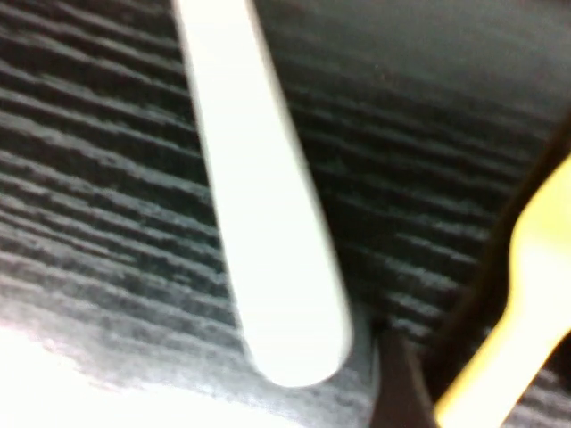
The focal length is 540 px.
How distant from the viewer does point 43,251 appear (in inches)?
4.74

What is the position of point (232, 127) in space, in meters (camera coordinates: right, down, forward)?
(-0.011, -0.021, 0.113)

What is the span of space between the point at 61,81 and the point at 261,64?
0.138ft

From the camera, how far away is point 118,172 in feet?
0.388

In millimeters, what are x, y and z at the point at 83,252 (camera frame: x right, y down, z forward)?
(-45, 6, 121)

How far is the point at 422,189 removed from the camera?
12.1 cm

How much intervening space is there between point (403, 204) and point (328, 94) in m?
0.030

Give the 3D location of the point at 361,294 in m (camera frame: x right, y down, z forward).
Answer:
(0.018, 0.016, 0.125)

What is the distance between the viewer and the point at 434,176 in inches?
4.74

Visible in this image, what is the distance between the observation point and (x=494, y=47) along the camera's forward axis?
0.386 feet

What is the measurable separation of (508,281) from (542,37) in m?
0.054

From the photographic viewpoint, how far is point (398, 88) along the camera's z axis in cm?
11.8

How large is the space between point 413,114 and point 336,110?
0.055ft

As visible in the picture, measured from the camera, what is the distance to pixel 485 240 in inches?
4.89

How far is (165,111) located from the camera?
0.116m

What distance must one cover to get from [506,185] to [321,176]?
0.136ft

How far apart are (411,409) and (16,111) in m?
0.097

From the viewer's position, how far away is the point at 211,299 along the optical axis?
0.125 m
